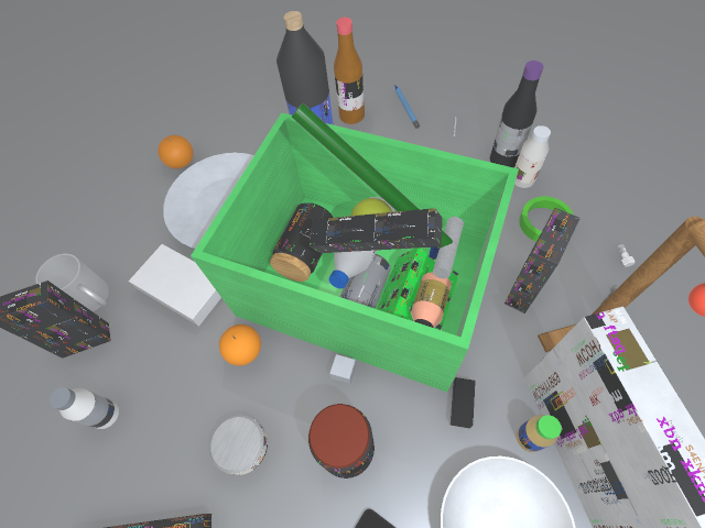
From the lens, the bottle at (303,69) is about 0.803 m away.
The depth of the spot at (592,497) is 0.623 m.
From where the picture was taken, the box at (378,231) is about 0.644 m away.
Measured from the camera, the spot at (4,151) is 1.091 m away.
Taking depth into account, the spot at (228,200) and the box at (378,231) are 0.236 m apart.
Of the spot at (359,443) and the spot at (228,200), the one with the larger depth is the spot at (228,200).
